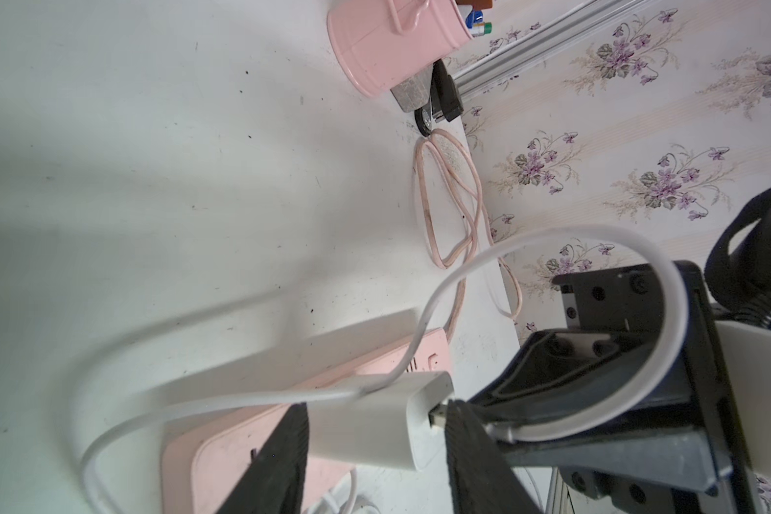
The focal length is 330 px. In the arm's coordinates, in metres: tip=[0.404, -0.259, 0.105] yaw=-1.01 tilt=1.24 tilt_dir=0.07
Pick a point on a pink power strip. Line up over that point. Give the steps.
Pink power strip: at (204, 462)
Going straight down, the gripper lands at: (239, 421)
Offset right in the image ≈ -0.010 m
Offset up in the image ≈ -0.012 m
Image right, in the arm's axes = (cos(yaw), sin(yaw)) = (cos(-1.01), sin(-1.01)) = (0.532, -0.847)
Image up, in the arm's axes = (-sin(yaw), cos(yaw)) = (0.847, 0.532)
Move = offset right · image right + offset up · image up = -0.010 · (0.532, -0.847) + (-0.012) · (0.847, 0.532) = (-0.015, 0.002) m
New position = tip + move = (0.404, -0.259) + (-0.015, 0.002) = (0.389, -0.257) m
Distance to move = √((-0.015)² + 0.002²) = 0.015 m
Lined up before moving (within 0.02 m)? 0.015 < 0.02, so yes
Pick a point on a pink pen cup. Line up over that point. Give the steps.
Pink pen cup: at (397, 25)
Going straight down, the gripper lands at: (239, 421)
Offset right in the image ≈ 0.055 m
Offset up in the image ≈ 0.278 m
Image right, in the arm's axes = (cos(yaw), sin(yaw)) = (cos(-1.01), sin(-1.01)) = (0.532, -0.847)
Image up, in the arm's axes = (-sin(yaw), cos(yaw)) = (0.847, 0.532)
Move = offset right · image right + offset up · image up = 0.055 · (0.532, -0.847) + 0.278 · (0.847, 0.532) = (0.265, 0.101) m
New position = tip + move = (0.404, -0.259) + (0.265, 0.101) = (0.669, -0.158) m
Distance to move = √(0.265² + 0.101²) = 0.284 m
Lined up before moving (within 0.02 m)? 0.284 ≥ 0.02, so no
